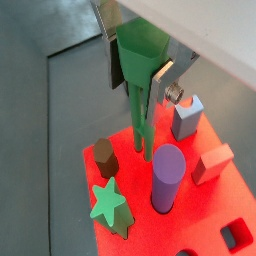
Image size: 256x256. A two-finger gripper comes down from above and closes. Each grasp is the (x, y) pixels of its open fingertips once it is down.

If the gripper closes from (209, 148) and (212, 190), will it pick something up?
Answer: Yes

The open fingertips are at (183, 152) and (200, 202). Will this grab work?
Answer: No

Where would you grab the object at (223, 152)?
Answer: [[202, 153], [217, 184]]

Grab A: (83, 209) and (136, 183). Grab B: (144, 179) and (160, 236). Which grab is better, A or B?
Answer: A

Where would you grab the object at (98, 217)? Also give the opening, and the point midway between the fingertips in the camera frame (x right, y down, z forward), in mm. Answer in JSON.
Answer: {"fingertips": [[94, 238], [130, 186]], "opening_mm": 57, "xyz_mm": [-13, 69, 174]}

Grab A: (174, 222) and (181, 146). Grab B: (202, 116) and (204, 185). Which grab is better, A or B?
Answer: A

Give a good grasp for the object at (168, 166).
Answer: [[144, 168], [190, 186]]

